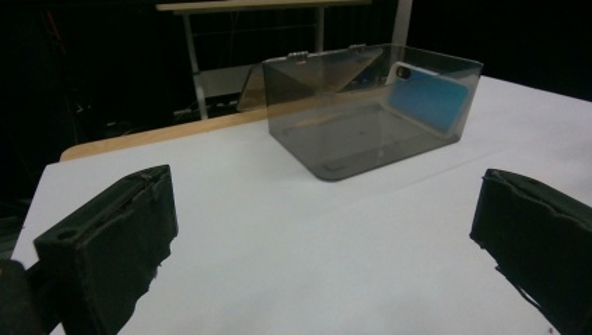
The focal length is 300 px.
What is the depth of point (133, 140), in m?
0.468
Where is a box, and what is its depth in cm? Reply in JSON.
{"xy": [369, 103], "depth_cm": 29.7}
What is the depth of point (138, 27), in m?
1.451
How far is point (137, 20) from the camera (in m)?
1.434
